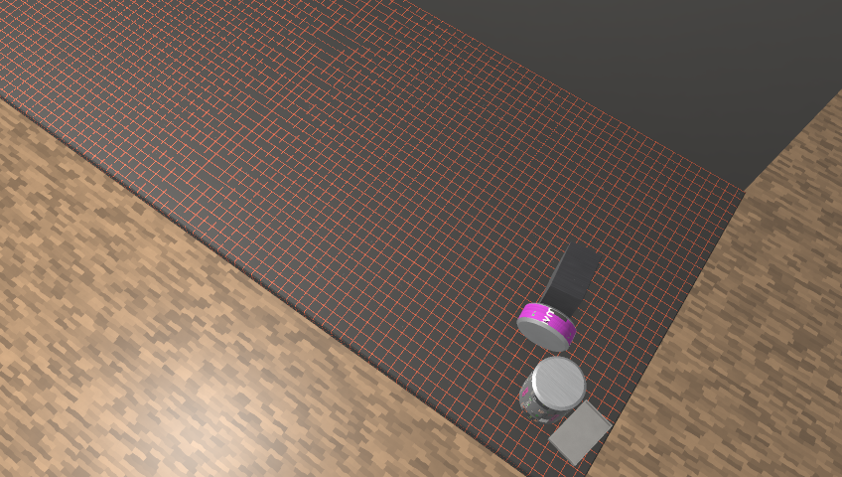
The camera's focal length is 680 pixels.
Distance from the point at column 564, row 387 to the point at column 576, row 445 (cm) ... 12.9
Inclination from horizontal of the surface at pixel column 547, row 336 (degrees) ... 89
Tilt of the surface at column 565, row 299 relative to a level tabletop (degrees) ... 90
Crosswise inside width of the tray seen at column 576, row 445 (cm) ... 4.8
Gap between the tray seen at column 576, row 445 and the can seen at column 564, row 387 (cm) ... 0.7
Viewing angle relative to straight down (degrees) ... 25
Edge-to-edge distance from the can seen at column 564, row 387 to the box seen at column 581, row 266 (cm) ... 7.8
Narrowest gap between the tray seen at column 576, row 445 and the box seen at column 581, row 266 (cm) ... 11.3
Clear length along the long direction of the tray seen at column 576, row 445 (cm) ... 7.9
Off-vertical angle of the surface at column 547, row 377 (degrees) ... 90
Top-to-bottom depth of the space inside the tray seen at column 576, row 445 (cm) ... 0.8
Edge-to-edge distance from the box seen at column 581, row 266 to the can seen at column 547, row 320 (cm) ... 0.5
